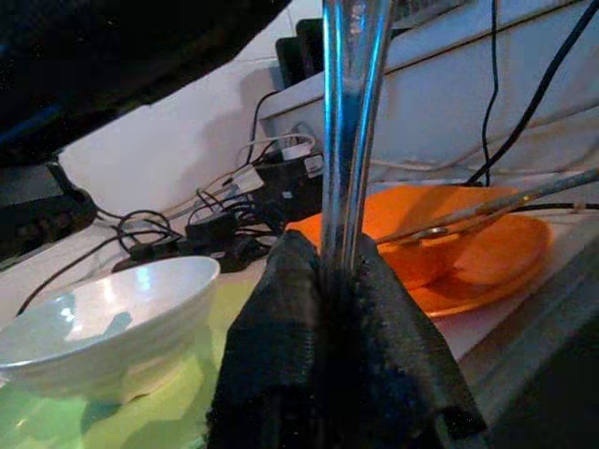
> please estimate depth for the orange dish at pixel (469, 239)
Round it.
Looks like 11 inches.
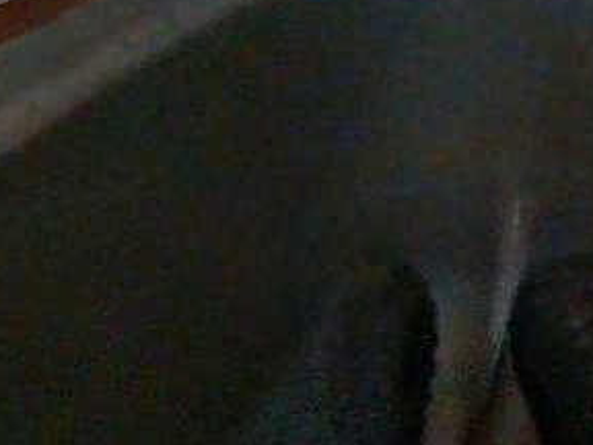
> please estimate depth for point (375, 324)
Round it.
Looks like 3 inches.
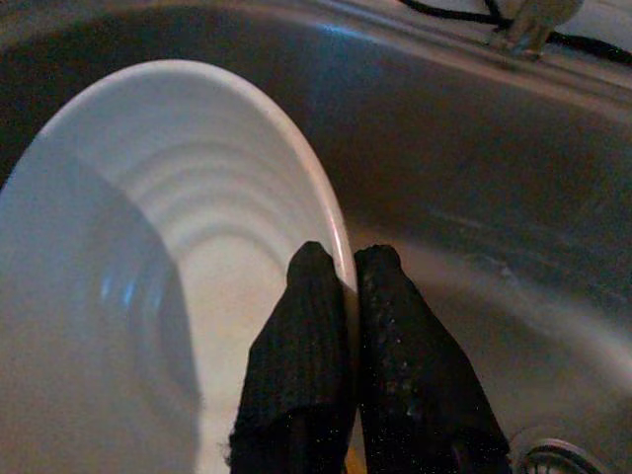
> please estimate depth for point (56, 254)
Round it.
Looks like 6 inches.
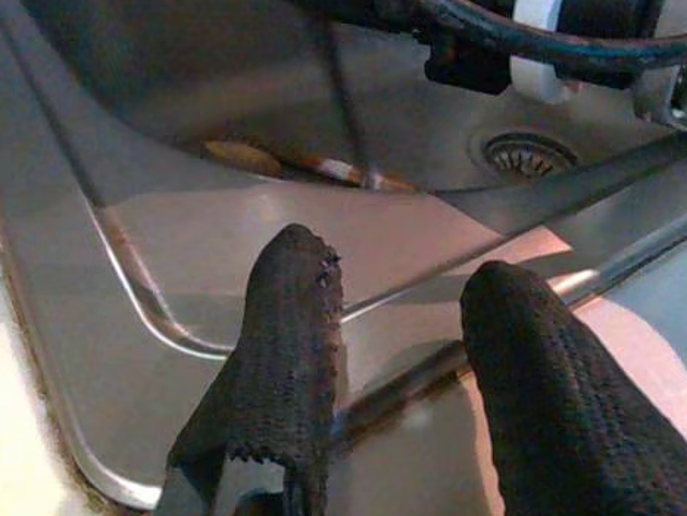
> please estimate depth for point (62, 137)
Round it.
Looks like 6 inches.
